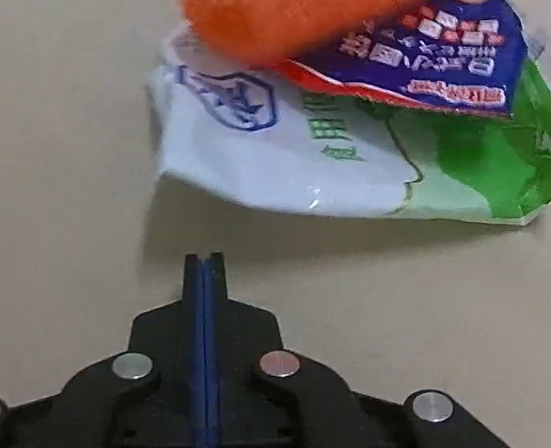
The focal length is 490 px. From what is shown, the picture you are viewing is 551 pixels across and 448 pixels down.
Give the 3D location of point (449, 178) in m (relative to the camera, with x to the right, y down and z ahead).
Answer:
(0.053, -0.012, 0.143)

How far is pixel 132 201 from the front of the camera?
5.88 inches

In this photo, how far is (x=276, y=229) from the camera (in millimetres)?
146

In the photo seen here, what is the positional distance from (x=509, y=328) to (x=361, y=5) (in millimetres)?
106

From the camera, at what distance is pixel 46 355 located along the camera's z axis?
12.1cm

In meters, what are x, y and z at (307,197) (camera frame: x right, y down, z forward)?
(0.009, -0.007, 0.129)

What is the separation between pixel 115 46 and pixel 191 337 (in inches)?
5.78

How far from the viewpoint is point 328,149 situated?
140mm

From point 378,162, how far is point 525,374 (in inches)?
3.02

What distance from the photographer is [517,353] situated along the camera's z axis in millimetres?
126

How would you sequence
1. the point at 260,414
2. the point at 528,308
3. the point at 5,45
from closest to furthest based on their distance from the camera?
the point at 260,414, the point at 528,308, the point at 5,45

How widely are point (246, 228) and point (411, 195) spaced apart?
0.049 metres

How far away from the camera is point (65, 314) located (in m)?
0.128

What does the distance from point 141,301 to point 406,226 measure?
0.265 feet

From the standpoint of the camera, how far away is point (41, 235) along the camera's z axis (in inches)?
5.53

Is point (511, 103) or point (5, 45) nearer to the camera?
point (511, 103)

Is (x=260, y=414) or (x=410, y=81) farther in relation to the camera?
(x=410, y=81)

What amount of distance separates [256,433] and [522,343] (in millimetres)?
92

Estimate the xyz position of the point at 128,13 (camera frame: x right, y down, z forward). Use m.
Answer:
(-0.066, -0.096, 0.202)

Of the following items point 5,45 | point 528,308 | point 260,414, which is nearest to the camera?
point 260,414

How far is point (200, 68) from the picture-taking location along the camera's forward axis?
140 millimetres

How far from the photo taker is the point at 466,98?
0.459 feet

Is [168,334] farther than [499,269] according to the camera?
No
